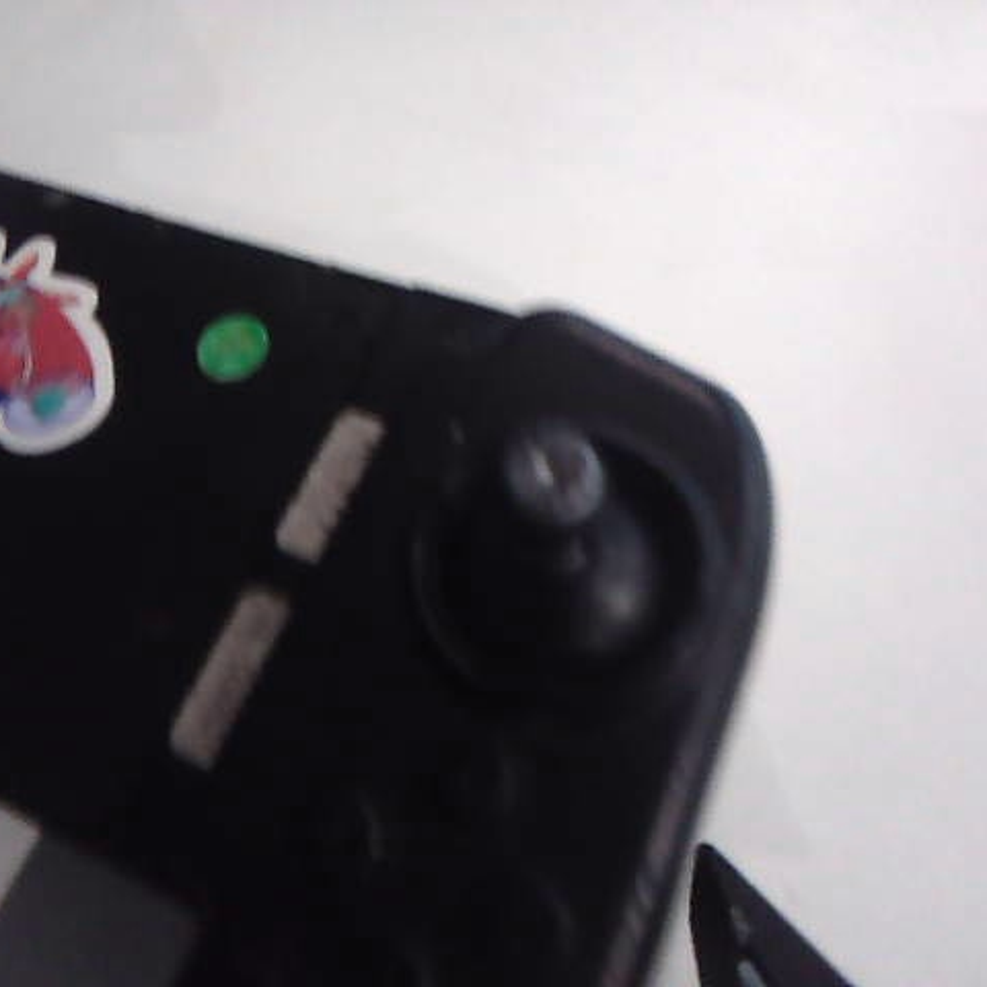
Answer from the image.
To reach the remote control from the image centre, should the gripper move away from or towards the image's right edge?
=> away from
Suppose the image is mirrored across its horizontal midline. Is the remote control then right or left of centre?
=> left
